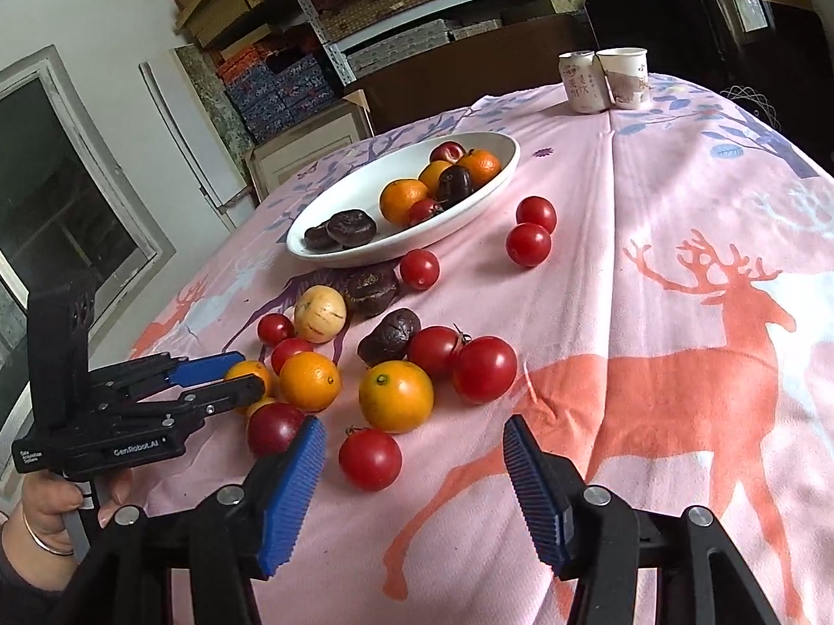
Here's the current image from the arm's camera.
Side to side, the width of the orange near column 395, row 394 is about 3.6 cm.
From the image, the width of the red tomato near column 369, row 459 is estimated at 2.9 cm.
